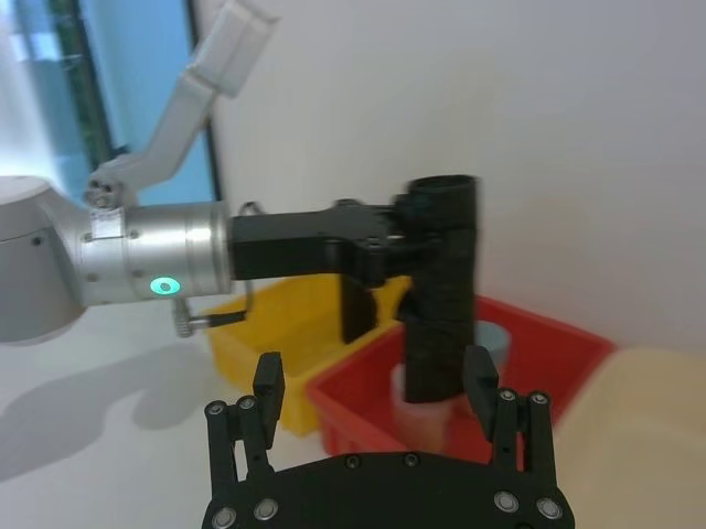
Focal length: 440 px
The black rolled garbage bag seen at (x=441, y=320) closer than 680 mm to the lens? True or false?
true
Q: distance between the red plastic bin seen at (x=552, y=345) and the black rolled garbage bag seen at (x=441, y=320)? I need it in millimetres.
200 mm
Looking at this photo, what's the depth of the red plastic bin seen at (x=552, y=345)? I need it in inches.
18.0 in
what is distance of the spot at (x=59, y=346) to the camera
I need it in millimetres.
574 mm
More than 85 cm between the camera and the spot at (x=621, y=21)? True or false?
false
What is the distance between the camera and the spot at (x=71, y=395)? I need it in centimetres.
49.3 cm
